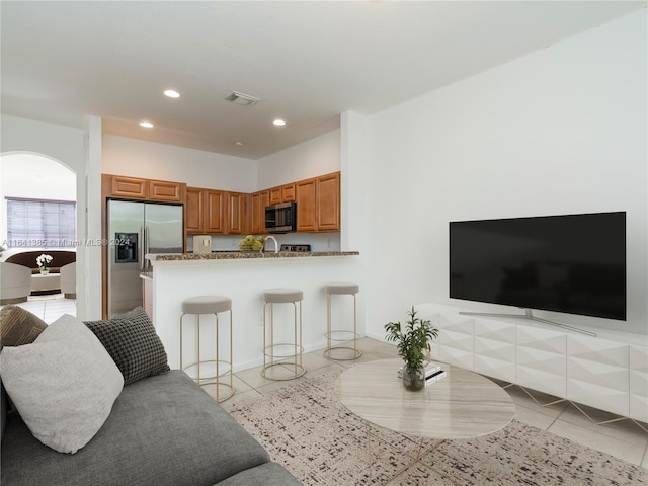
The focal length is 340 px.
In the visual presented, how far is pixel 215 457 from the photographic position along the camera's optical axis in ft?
3.96

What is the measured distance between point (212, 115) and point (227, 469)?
159 inches

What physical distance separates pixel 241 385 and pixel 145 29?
292cm

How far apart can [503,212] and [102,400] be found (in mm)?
3216

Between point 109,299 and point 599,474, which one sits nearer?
point 599,474

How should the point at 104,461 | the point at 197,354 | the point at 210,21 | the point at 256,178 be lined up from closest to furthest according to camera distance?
the point at 104,461, the point at 210,21, the point at 197,354, the point at 256,178

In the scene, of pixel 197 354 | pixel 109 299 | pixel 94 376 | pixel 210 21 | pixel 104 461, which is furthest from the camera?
pixel 109 299

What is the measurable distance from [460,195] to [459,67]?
1.20m

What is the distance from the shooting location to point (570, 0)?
2287 millimetres

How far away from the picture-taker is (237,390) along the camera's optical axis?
283 cm

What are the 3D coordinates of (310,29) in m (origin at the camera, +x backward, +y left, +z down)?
(-2.56, 0.10, -1.61)

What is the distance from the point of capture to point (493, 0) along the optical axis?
2.27 m

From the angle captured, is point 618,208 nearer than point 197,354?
Yes

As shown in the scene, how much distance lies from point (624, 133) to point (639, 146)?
0.14 metres

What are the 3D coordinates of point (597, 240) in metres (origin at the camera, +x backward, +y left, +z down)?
(-2.36, -1.90, -0.02)

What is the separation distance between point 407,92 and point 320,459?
3.49m

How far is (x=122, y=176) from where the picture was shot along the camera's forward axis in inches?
186

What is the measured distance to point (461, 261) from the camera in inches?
124

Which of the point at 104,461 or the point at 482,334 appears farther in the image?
the point at 482,334

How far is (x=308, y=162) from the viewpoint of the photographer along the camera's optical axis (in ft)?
17.9

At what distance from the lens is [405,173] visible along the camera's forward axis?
3963mm

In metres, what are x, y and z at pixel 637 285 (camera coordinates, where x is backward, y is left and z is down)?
(-2.41, -2.22, 0.30)

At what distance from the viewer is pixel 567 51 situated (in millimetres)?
2711
